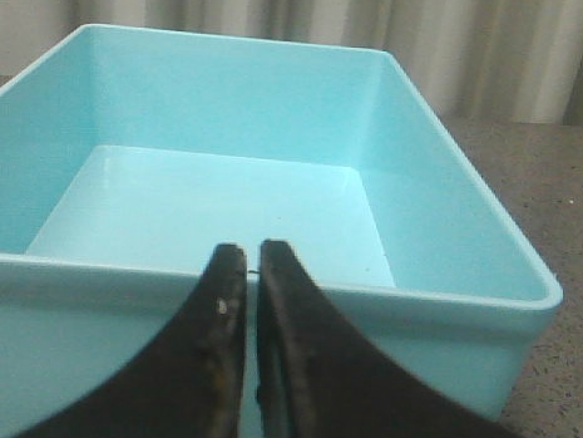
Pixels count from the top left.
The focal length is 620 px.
how far do I still have to push forward to be even with the blue box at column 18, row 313
No need to be exact. Answer in a sentence.

Along the gripper's pointing direction, the blue box lies ahead of the fingertips by 74 mm.

What lateral offset do the fingertips have to make up to be aligned with the blue box? No need to be exact. Answer in a sentence.

To be in line with the blue box, the fingertips should slide 75 mm to the left.

